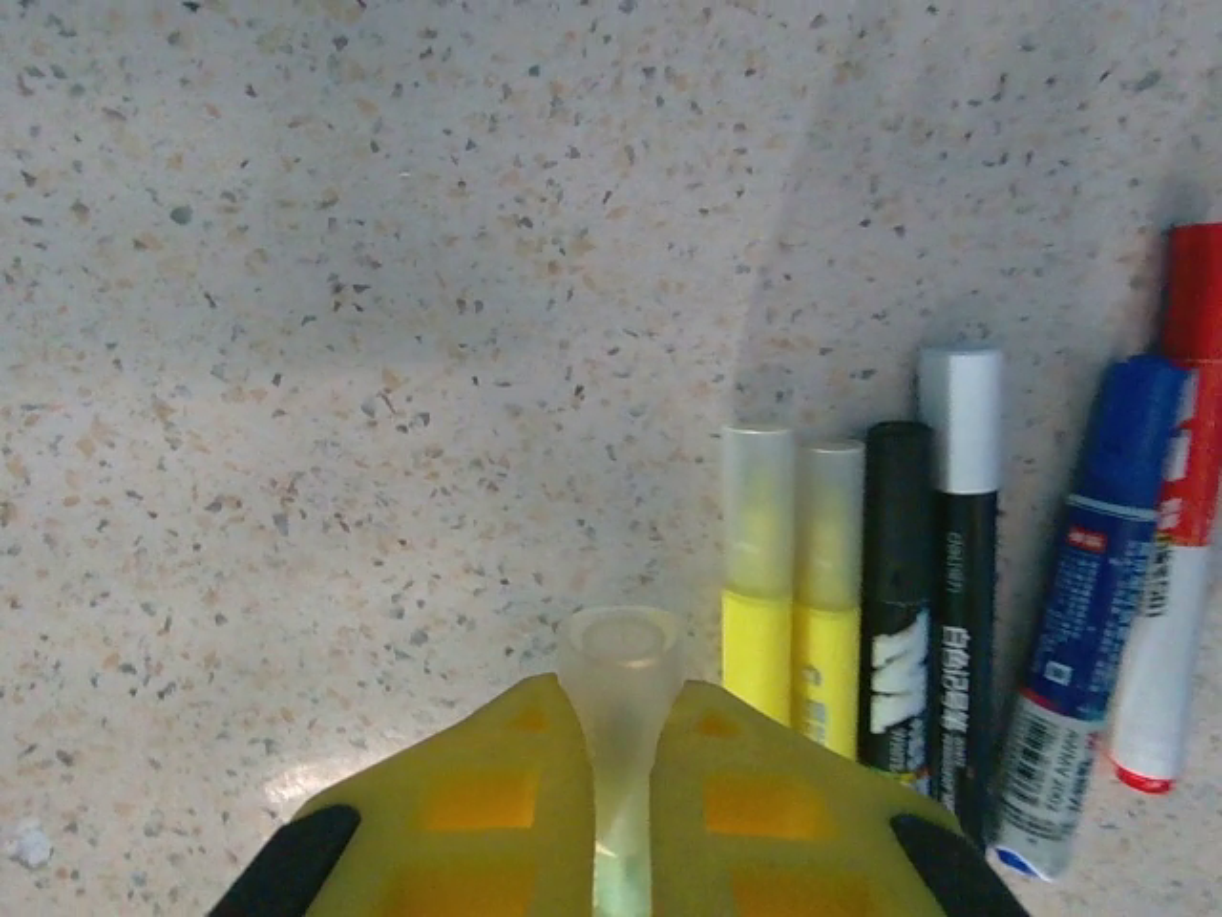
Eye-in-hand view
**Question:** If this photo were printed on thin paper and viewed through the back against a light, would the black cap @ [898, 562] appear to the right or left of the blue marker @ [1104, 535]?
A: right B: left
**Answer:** A: right

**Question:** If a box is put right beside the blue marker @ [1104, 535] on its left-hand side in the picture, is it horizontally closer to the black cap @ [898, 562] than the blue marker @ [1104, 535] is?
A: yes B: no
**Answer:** A: yes

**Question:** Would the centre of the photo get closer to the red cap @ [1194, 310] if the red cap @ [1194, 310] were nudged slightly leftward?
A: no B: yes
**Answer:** B: yes

